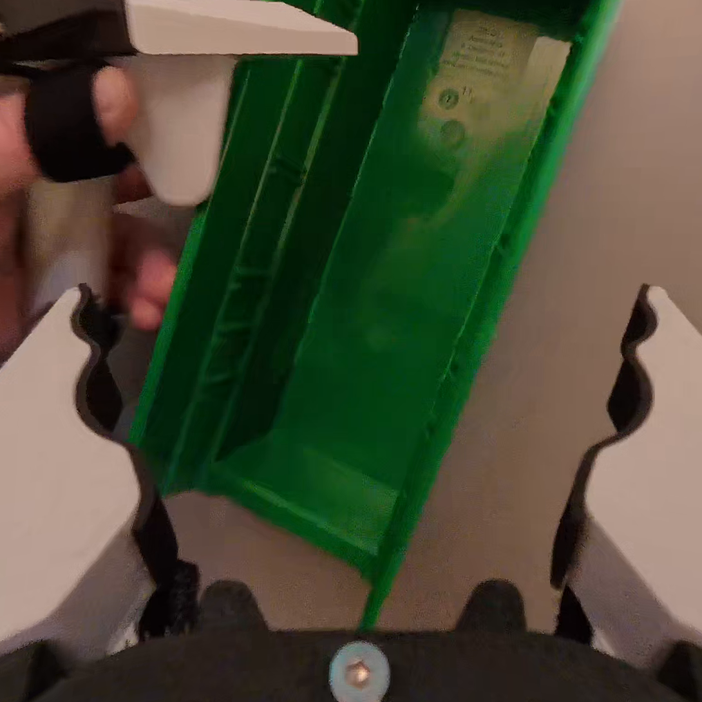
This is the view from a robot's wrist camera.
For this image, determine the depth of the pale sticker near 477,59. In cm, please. 22.6
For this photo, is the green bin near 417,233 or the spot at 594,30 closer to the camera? spot at 594,30
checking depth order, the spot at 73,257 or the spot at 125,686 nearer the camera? spot at 125,686
